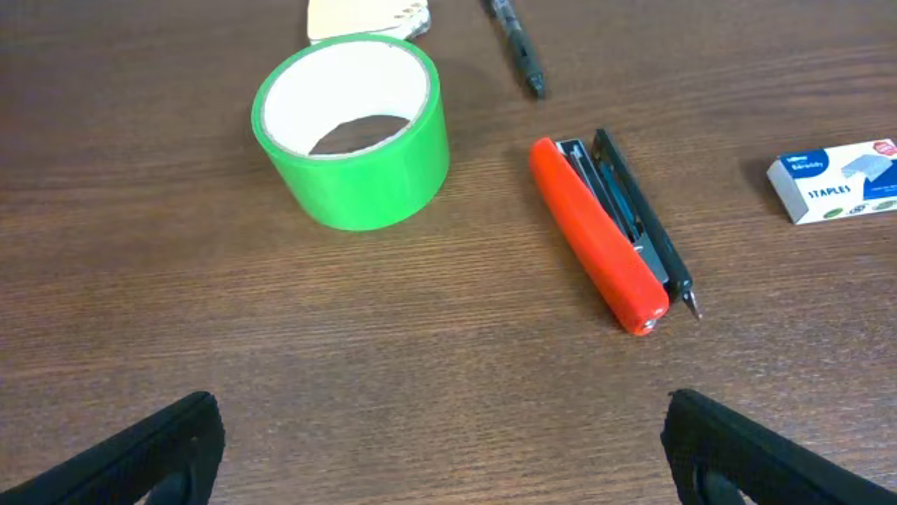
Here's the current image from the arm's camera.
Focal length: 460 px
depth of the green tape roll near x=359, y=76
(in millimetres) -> Approximately 246 mm.
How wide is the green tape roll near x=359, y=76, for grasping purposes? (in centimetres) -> roughly 8.0 cm
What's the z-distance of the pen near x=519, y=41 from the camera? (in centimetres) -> It's 28.4 cm away.
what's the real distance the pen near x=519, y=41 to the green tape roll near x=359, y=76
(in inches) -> Around 4.2 in, point to point.
